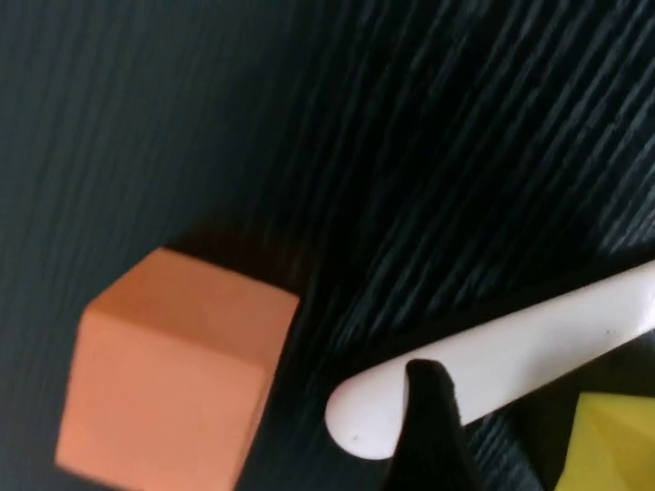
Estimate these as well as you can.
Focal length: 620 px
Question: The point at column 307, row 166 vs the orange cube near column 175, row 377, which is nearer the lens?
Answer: the orange cube near column 175, row 377

